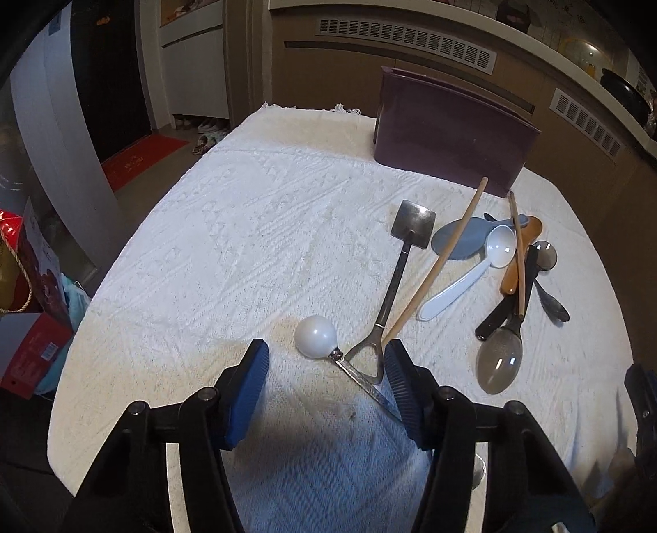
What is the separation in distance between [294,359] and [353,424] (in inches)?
1.82

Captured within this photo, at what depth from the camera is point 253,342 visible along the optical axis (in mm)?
118

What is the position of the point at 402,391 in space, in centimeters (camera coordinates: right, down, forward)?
(3.1, 4.5, 9.2)

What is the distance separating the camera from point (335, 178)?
8.98 inches

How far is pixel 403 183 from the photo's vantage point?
0.23 metres

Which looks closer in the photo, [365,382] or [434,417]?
[434,417]

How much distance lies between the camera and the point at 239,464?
93 millimetres

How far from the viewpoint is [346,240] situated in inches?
7.13

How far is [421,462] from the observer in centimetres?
9.8

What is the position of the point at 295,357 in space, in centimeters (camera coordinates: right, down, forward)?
(-1.7, 4.2, 12.9)

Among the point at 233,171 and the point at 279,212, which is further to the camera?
the point at 233,171

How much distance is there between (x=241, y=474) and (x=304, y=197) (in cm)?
20.3

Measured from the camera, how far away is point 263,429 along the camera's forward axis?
106 mm

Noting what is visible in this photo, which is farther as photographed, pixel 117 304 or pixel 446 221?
pixel 446 221

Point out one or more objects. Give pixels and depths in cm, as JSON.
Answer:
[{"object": "ball-ended spoon", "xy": [352, 369], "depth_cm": 12.6}, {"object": "purple holder", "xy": [451, 131], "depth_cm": 20.1}, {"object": "cloth", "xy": [246, 229], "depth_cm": 18.2}]

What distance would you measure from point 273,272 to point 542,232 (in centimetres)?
30.4

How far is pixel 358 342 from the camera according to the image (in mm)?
137
